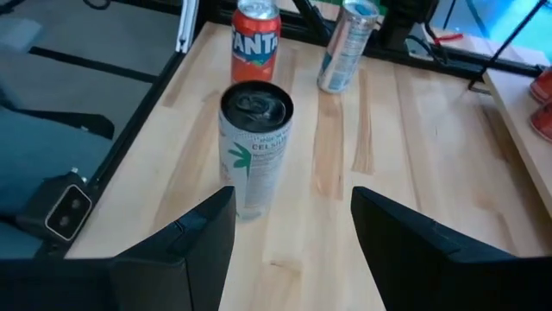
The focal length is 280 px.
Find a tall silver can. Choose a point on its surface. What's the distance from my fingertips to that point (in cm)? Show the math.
Where the fingertips would meet: pixel (301, 200), depth ≈ 10.9 cm
Tall silver can: pixel (357, 18), depth ≈ 36.4 cm
Forward = object depth - fingertip depth = 36.4 - 10.9 = 25.5 cm
Right of the fingertips ≈ 9.9 cm
Down from the fingertips ≈ -19.4 cm
Distance = √(forward² + right² + down²) = √(25.5² + 9.9² + (-19.4)²) = 33.5 cm
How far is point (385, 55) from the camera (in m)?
0.539
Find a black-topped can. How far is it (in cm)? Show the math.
Location: (255, 112)
Edge pixels: (219, 146), (282, 155)
Size in the image = √((282 - 219)² + (155 - 146)²) = 64 px
Real size ≈ 5.0 cm
Distance from the camera = focal length · real size / size in the image = 280 · 5.0 / 64 = 21.9 cm
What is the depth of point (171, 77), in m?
0.435
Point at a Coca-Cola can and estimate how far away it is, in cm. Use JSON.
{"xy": [541, 85], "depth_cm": 44.7}
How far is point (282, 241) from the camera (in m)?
0.306
